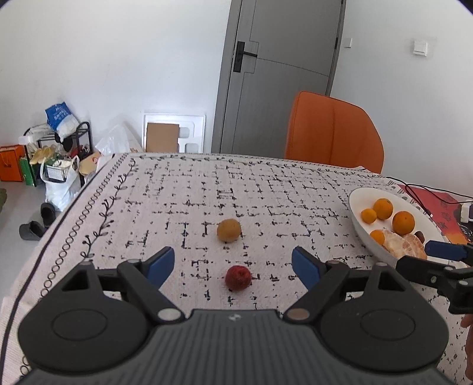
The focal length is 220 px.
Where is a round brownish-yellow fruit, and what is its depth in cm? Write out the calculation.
Pixel: (229, 229)
Edge pixels: (216, 230), (241, 230)
Size in the image = 241 − 216 = 25 px
Real size ≈ 2.7 cm
Distance from the camera = focal length × real size / size in the image = 220 × 2.7 / 25 = 23.8 cm
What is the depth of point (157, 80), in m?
1.345
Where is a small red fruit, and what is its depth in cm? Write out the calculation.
Pixel: (239, 276)
Edge pixels: (225, 278), (251, 278)
Size in the image = 251 − 225 = 26 px
Real size ≈ 2.3 cm
Distance from the camera = focal length × real size / size in the image = 220 × 2.3 / 26 = 19.5 cm
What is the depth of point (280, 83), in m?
1.459
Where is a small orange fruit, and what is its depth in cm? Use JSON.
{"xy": [403, 219], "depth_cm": 27.9}
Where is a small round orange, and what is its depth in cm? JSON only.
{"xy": [368, 214], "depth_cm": 30.2}
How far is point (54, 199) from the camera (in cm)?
116.4
